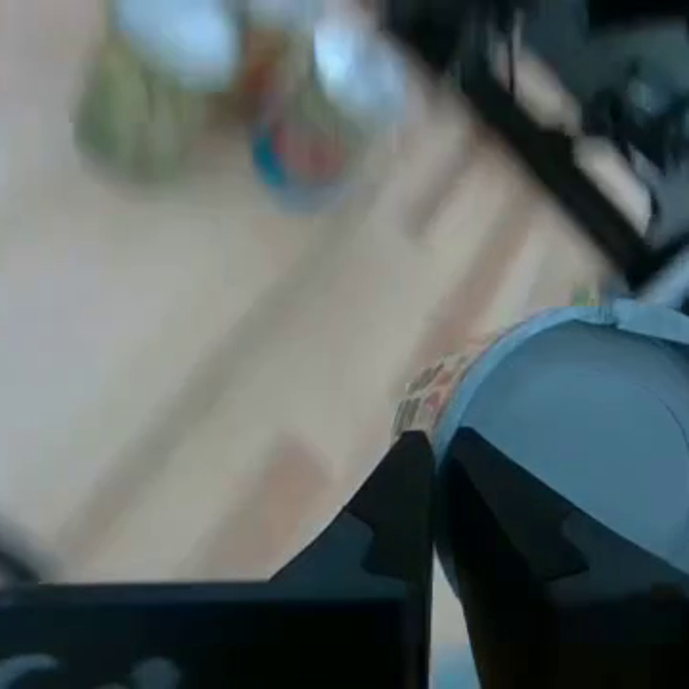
| the blue-lidded can at x=333, y=106 camera distance | 360 millimetres. |
| the blue-lidded can at x=333, y=106 end-to-end length | 120 millimetres. |
| width across the blue-lidded can at x=333, y=106 | 72 millimetres. |
| the silvery lid at x=180, y=31 distance to camera | 310 millimetres. |
